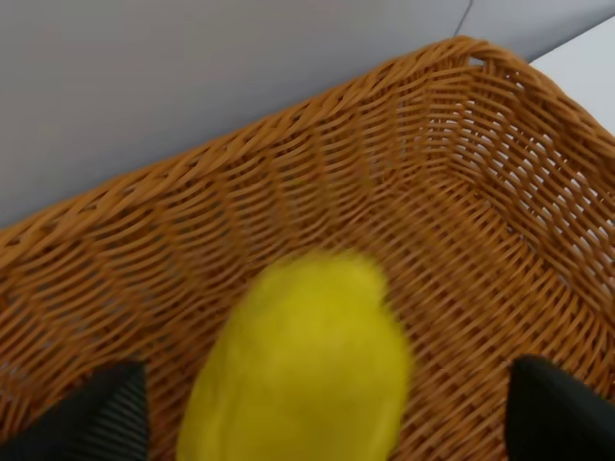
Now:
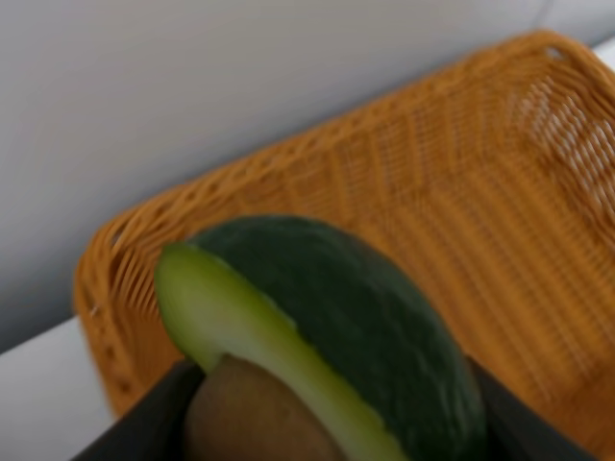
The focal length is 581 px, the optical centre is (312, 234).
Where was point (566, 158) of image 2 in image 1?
[499, 178]
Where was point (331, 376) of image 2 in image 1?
moved
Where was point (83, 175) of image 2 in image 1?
out of view
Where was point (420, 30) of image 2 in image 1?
[322, 33]
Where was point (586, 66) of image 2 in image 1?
[515, 72]
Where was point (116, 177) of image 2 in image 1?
out of view
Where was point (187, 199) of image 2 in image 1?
[8, 246]
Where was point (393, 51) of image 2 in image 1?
[291, 58]
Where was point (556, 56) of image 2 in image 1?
[480, 64]
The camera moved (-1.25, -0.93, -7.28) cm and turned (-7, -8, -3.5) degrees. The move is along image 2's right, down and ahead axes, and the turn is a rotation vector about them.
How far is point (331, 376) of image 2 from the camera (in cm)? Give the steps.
Match in image 1: it moved, so can't triangulate
Estimated depth ~ 7.3 cm
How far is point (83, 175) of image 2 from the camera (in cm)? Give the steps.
Match in image 1: out of view, so can't triangulate
Estimated depth ~ 28.0 cm
